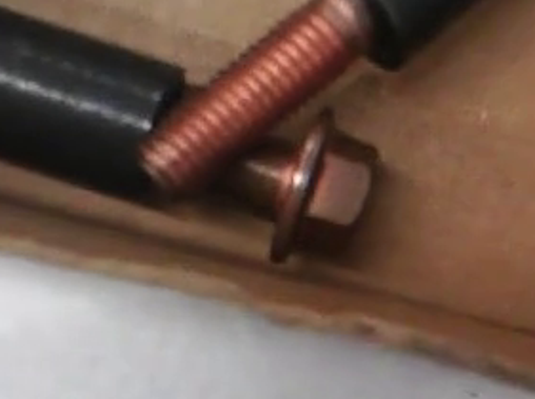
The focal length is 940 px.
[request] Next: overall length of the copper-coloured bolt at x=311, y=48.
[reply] About 3.4 centimetres.
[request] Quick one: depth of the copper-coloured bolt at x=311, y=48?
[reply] About 11.7 centimetres.
